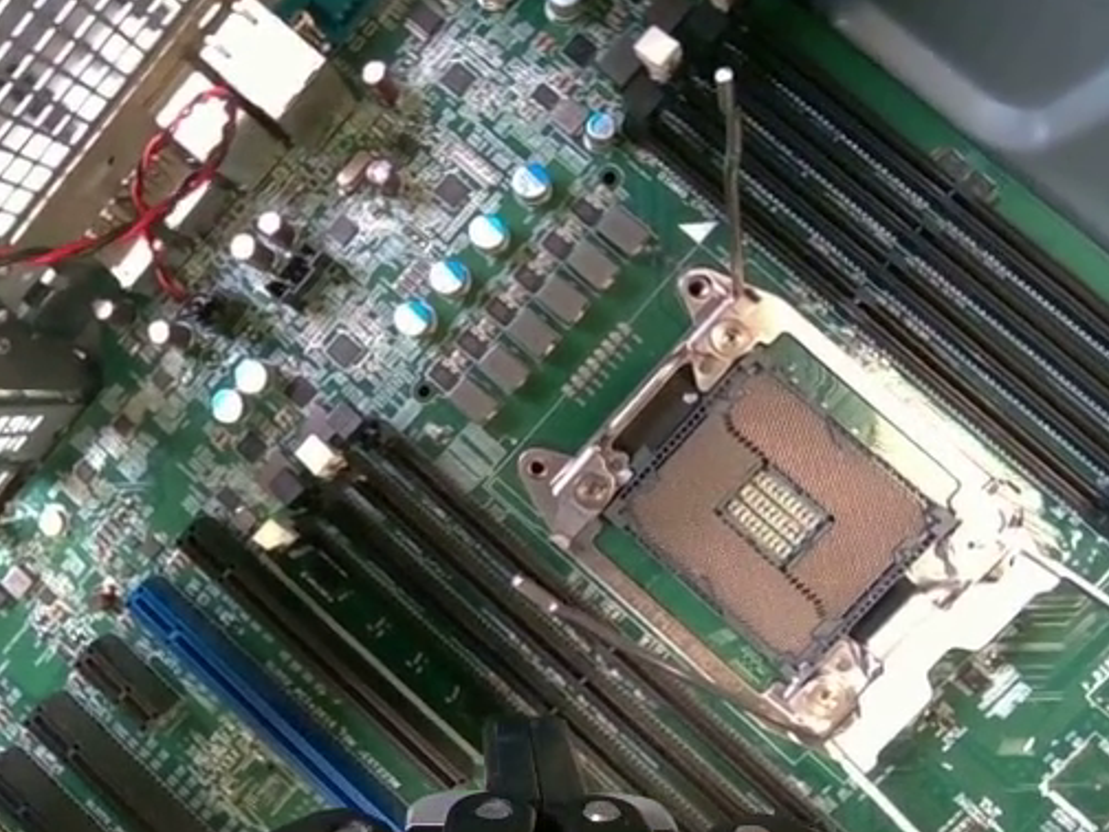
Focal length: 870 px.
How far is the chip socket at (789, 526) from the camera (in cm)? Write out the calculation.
True size ≈ 5.9 cm
Edges: (676, 428), (874, 600)
Apparent size = √((874 - 676)² + (600 - 428)²) = 262 px
Distance from the camera = focal length × true size / apparent size = 870 × 5.9 / 262 = 19.6 cm
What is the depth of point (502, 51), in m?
0.206
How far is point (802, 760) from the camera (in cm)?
19.9
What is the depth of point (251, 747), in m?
0.218
